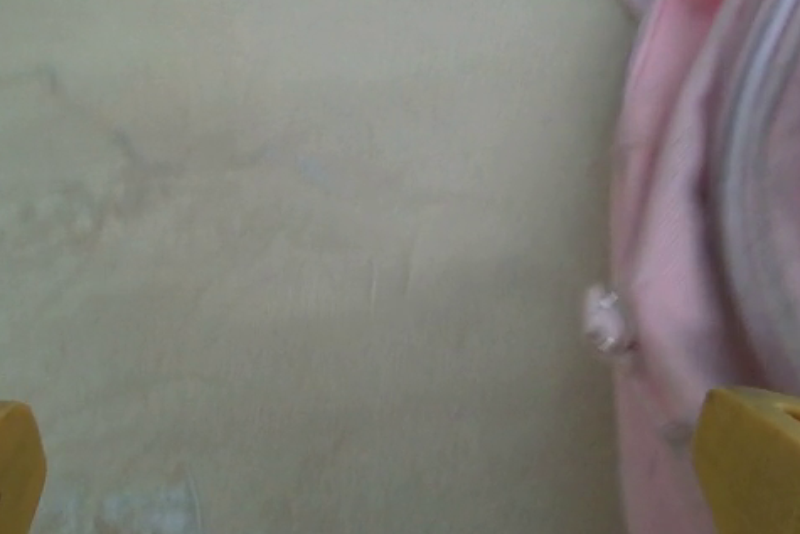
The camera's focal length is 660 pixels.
How far must the end effector travel sideways and vertically to aim directly at the backpack at pixel (784,155)?
A) right 8.5 centimeters, then up 1.8 centimeters
B) left 8.5 centimeters, then up 1.8 centimeters
Answer: A) right 8.5 centimeters, then up 1.8 centimeters
How far ahead of your fingertips is the backpack at pixel (784,155), counting only the way the gripper faces?
A) 24.4 centimeters
B) 11.8 centimeters
C) 2.7 centimeters
D) 5.7 centimeters
Answer: D) 5.7 centimeters
